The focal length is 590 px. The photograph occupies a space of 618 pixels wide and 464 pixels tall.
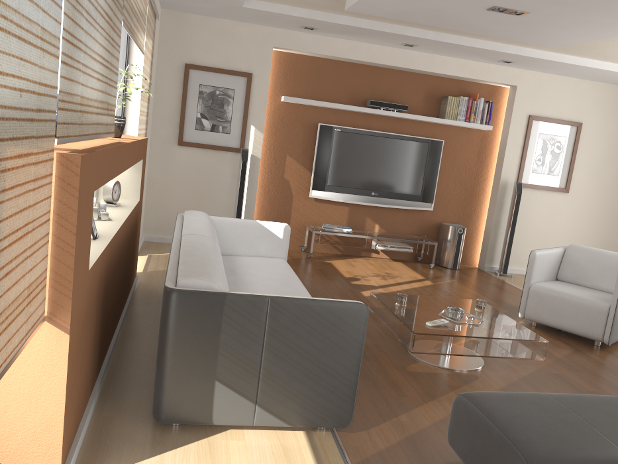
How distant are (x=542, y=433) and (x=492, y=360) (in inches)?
73.9

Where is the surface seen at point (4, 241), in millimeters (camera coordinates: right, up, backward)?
(-752, -24, -1448)

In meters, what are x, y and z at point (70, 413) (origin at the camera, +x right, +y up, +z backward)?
(-0.89, -0.68, -2.18)

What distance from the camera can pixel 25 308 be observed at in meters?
1.71

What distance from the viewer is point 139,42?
4.18 metres

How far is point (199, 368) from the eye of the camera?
254 cm

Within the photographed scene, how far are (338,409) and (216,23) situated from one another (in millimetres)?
4914

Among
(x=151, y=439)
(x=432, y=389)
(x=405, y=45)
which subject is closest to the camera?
(x=151, y=439)

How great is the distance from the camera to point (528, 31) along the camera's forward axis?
513 cm

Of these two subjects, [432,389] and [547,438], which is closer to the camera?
[547,438]

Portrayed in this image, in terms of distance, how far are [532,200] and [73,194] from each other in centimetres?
660

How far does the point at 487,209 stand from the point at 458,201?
44 cm

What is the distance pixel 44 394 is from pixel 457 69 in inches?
242

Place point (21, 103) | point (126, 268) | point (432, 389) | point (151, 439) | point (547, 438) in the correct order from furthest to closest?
point (126, 268), point (432, 389), point (151, 439), point (547, 438), point (21, 103)

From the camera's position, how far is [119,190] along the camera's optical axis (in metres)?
4.07

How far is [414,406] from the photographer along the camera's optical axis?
126 inches

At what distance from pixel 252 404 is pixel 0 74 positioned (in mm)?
1776

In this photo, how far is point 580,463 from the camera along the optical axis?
212 cm

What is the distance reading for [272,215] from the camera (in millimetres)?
7105

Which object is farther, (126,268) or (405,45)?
(405,45)

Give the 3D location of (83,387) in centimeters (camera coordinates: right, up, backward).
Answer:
(-94, -65, -244)

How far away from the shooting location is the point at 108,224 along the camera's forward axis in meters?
3.33

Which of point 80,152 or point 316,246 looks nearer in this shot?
point 80,152
